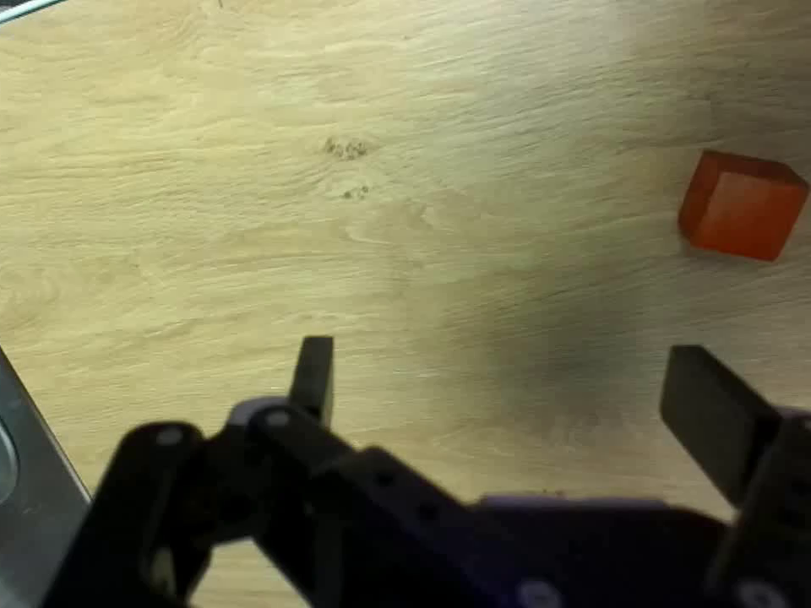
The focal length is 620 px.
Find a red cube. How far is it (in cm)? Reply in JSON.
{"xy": [747, 195], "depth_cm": 28.0}
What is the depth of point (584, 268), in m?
0.353
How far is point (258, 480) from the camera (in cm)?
11.2
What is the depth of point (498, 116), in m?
0.325
